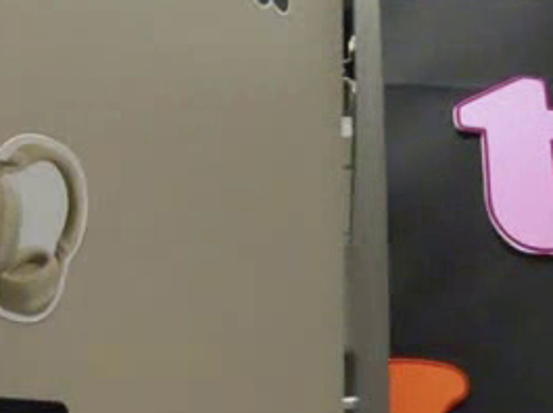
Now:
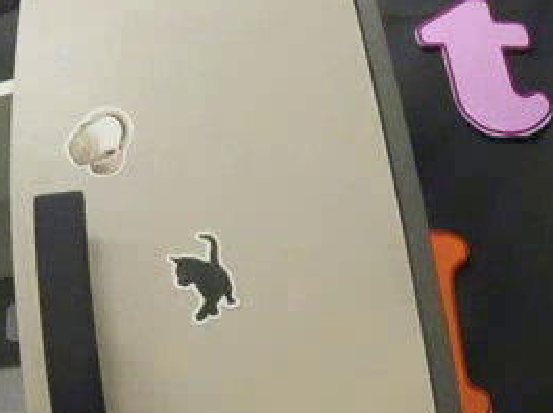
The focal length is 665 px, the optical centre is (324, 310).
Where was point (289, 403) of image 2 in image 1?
out of view
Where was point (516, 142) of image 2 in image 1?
[548, 262]
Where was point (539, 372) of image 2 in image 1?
out of view
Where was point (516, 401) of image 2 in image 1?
out of view
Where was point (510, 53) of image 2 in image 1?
out of view
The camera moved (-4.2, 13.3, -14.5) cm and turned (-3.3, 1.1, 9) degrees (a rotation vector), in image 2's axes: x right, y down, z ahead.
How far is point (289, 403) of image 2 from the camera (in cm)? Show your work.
Match in image 1: out of view, so can't triangulate
Estimated depth ≈ 44.3 cm
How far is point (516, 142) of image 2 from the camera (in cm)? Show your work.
Match in image 1: (548, 262)
Lens distortion: too large to triangulate
Estimated depth ≈ 99.4 cm
